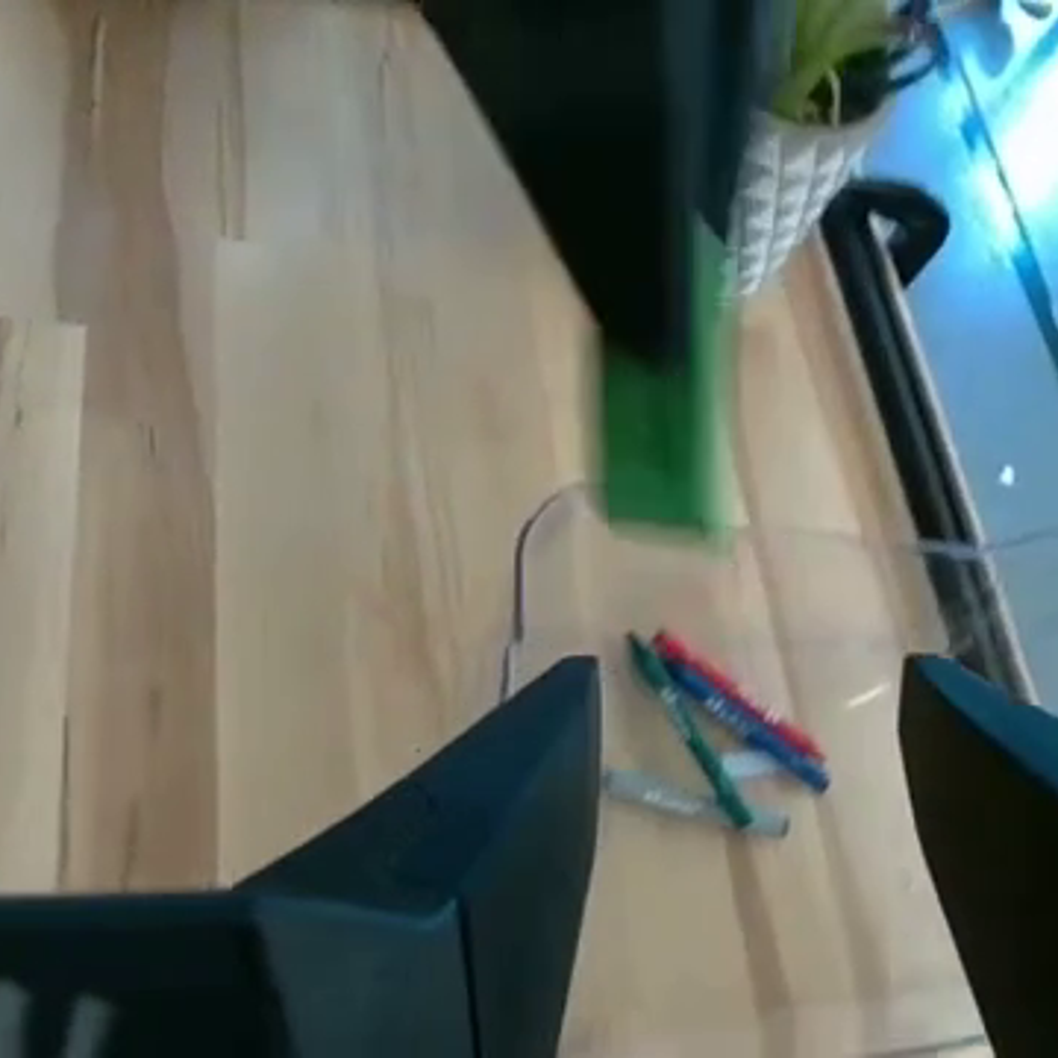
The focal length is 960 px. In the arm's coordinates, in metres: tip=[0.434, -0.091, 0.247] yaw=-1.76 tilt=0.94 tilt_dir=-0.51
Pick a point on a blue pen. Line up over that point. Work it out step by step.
Blue pen: pixel (697, 689)
Where the gripper would land: (402, 944)
Gap right in the image: about 0.105 m
Gap up in the image: about 0.102 m
Image right, in the arm's axes = (cos(yaw), sin(yaw)) = (cos(-1.76), sin(-1.76)) = (-0.188, -0.982)
Image up, in the arm's axes = (-sin(yaw), cos(yaw)) = (0.982, -0.188)
Move = gap right * image right + gap up * image up = 0.105 * (-0.188, -0.982) + 0.102 * (0.982, -0.188) = (0.080, -0.122) m
New position = tip + move = (0.434, -0.091) + (0.080, -0.122) = (0.514, -0.213) m
Distance to move = sqrt(0.080^2 + (-0.122)^2) = 0.146 m
Lined up to begin with (within 0.02 m)? 0.146 >= 0.02, so no
